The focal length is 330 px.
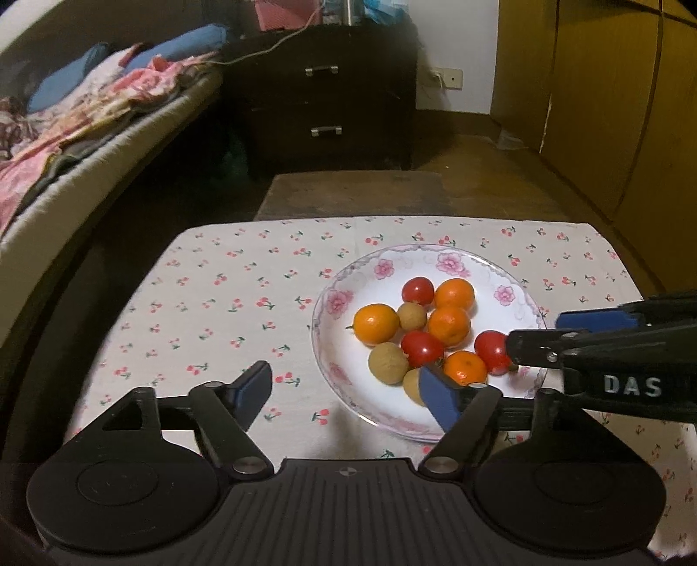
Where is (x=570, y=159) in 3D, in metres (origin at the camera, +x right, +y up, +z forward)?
(0.696, 0.419, 0.776)

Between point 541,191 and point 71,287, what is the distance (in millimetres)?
1281

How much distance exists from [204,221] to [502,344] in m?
0.68

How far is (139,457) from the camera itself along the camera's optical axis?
5.5 cm

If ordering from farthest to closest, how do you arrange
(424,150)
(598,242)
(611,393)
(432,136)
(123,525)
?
(432,136)
(424,150)
(598,242)
(611,393)
(123,525)

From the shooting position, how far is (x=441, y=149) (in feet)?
3.93

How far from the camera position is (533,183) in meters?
1.03

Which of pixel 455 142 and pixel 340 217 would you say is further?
pixel 455 142

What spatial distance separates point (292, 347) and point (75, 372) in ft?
0.83

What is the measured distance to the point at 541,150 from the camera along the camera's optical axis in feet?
3.04

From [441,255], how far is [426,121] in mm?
1247

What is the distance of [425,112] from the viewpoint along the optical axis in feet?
4.10

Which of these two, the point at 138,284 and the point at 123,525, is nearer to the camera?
the point at 123,525

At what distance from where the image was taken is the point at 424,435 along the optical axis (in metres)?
0.18

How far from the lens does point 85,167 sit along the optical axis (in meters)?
0.29

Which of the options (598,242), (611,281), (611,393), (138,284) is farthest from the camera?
(138,284)

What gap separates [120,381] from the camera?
0.794 ft

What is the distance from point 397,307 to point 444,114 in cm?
132.4

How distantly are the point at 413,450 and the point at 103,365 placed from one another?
0.30 meters

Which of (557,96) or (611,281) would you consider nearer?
(611,281)

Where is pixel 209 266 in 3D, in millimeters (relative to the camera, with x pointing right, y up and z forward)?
(-160, 31, 352)

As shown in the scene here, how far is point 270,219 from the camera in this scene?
0.43 m

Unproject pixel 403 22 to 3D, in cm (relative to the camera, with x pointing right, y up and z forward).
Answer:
(16.4, 80.0, 70.4)
